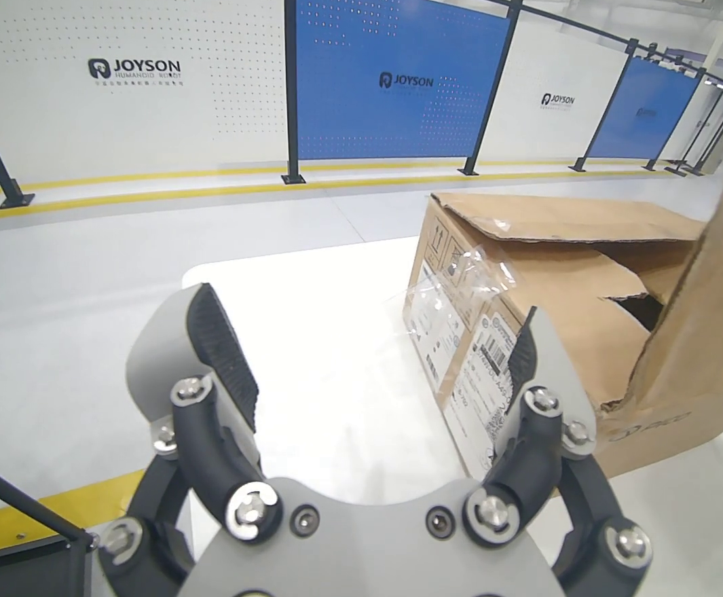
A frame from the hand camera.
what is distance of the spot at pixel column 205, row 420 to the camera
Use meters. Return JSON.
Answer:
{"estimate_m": 0.08}
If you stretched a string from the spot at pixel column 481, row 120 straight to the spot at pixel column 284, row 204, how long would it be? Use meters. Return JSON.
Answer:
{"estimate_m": 1.64}
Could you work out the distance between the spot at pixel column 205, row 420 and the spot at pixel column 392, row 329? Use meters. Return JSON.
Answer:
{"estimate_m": 0.33}
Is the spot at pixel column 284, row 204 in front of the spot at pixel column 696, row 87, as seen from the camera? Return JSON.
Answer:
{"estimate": true}
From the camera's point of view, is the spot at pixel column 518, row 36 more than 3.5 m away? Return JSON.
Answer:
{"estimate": false}
